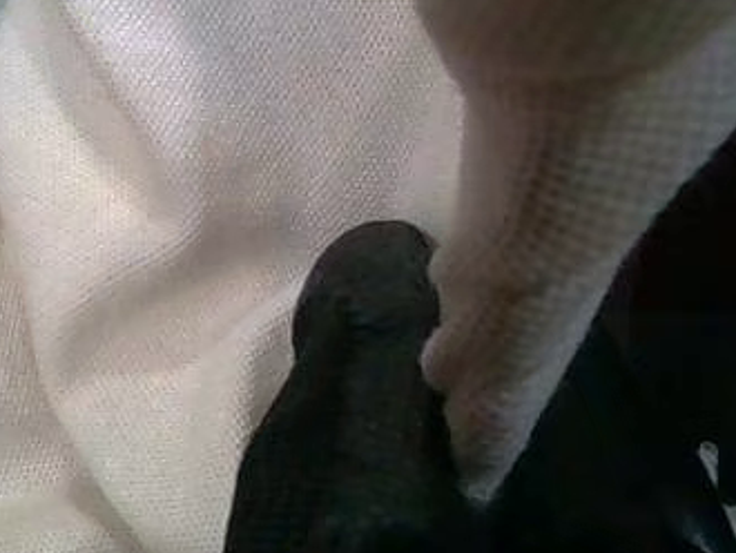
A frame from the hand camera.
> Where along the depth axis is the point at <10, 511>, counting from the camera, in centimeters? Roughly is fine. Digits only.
11
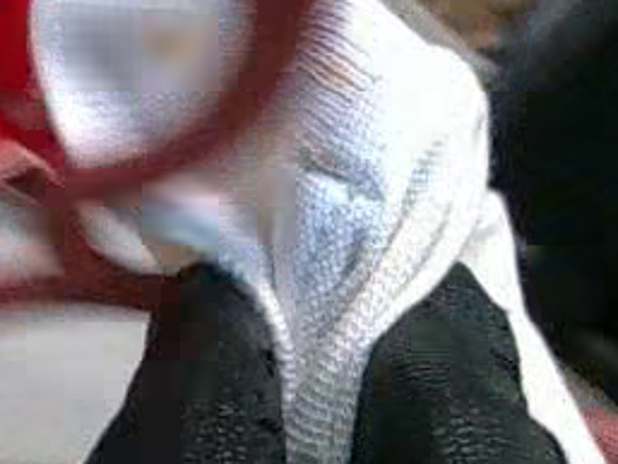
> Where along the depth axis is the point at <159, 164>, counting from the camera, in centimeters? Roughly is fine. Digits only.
9
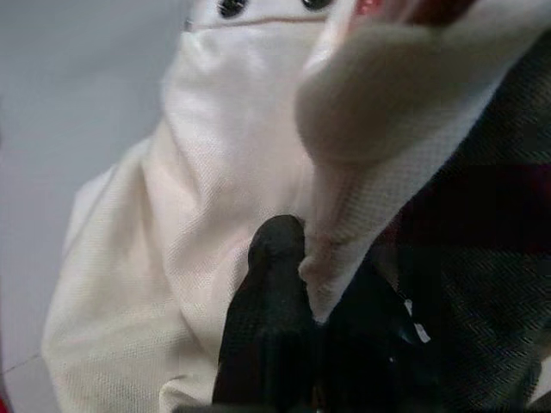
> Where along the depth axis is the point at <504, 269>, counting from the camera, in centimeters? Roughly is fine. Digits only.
6
